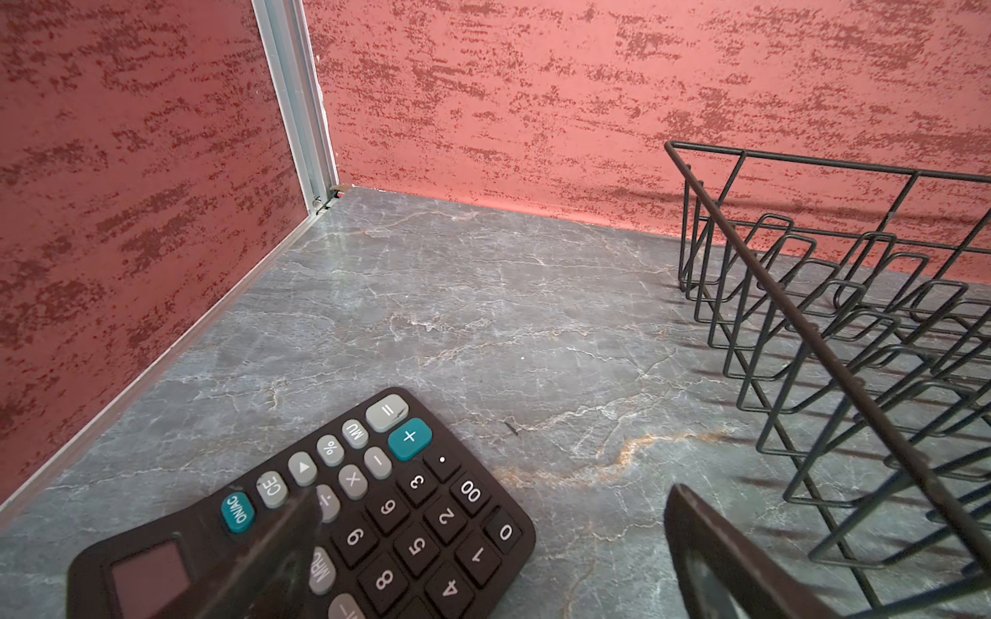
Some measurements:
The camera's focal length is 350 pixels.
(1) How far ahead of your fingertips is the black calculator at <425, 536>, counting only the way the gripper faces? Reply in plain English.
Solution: It's 3.6 cm.
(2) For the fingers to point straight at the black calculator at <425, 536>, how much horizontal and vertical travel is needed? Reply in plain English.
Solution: Move the gripper 2.9 cm left and 7.0 cm down.
